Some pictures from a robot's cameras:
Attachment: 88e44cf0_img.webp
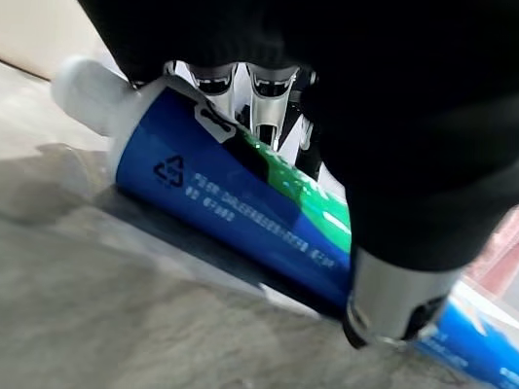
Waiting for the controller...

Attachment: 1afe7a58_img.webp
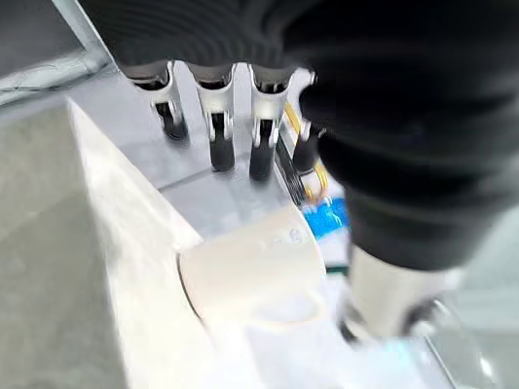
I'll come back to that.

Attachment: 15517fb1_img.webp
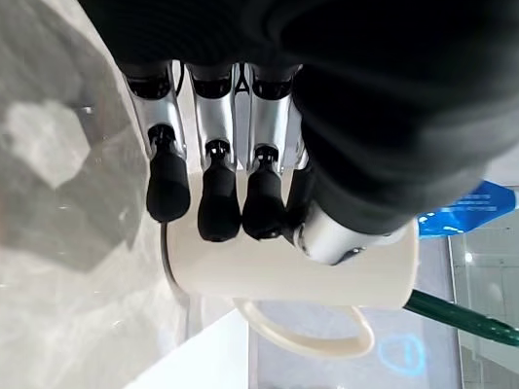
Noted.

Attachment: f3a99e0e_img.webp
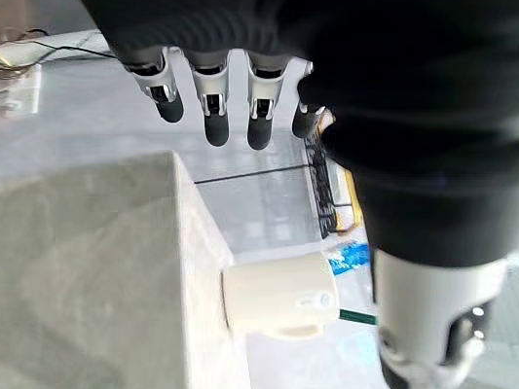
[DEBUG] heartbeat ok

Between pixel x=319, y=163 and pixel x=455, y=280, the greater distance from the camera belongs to pixel x=319, y=163.
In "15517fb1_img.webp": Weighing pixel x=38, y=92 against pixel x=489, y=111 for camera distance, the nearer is pixel x=489, y=111.
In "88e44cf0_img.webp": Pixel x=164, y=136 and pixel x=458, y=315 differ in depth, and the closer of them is pixel x=164, y=136.
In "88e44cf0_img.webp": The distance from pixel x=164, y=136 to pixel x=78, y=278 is 59 mm.
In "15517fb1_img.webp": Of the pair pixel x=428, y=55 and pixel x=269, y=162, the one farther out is pixel x=269, y=162.
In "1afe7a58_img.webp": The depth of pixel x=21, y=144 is 191 mm.
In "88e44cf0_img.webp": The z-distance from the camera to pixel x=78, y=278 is 71 mm.
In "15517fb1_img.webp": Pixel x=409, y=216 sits 77 mm from the camera.
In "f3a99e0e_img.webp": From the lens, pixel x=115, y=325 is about 168 mm away.
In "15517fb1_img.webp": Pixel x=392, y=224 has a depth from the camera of 83 mm.
